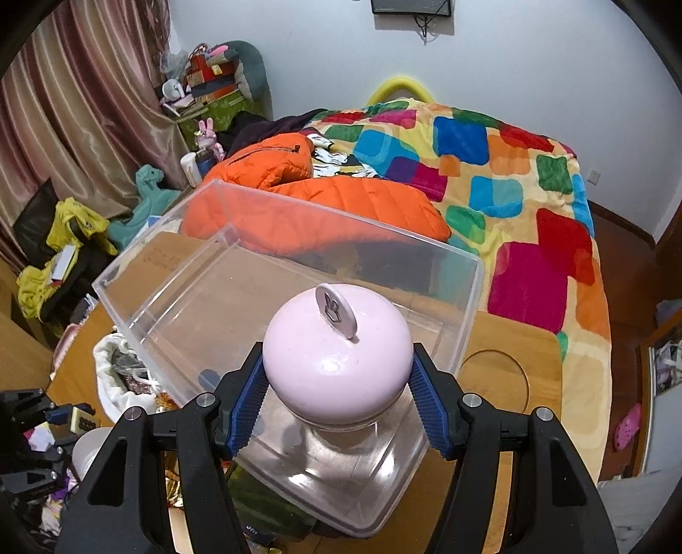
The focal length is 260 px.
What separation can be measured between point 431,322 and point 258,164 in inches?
12.64

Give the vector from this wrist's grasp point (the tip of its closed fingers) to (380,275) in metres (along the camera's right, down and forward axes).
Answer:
(0.035, -0.043, 0.086)

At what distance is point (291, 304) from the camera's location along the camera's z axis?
10.6cm

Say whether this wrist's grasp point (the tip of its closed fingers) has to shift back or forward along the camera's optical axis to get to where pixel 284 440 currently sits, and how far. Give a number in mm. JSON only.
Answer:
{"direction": "forward", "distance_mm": 24}

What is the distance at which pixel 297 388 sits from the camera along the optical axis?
84 millimetres

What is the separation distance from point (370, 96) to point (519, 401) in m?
1.647

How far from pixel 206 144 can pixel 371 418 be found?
1154mm

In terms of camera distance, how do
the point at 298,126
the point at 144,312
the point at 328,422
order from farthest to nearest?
the point at 298,126, the point at 144,312, the point at 328,422

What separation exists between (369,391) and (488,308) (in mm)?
359

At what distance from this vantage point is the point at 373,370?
0.085 metres

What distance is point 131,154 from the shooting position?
124.7 centimetres

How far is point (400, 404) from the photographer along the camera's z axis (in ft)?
0.544

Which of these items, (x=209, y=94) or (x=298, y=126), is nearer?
(x=298, y=126)

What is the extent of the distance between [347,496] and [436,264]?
171mm

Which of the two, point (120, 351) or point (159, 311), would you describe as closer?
point (120, 351)

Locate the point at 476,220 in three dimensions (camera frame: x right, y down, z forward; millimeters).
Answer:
(274, -122, 453)

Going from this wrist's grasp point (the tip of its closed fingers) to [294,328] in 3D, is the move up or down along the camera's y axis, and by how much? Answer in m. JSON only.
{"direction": "up", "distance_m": 0.020}

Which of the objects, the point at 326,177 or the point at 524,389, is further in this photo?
the point at 326,177

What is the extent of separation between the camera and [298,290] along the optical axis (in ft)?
0.765

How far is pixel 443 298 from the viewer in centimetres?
19.6

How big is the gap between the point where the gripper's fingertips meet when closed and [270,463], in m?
0.096

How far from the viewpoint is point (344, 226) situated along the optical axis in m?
0.199

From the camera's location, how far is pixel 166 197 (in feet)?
4.783

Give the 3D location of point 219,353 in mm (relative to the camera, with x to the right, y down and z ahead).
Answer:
(-97, 58, 198)

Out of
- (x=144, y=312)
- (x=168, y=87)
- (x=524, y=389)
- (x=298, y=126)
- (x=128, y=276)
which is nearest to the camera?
(x=524, y=389)

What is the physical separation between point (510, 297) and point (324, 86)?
5.255 feet

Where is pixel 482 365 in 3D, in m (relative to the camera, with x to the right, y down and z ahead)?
(0.117, 0.065, 0.180)
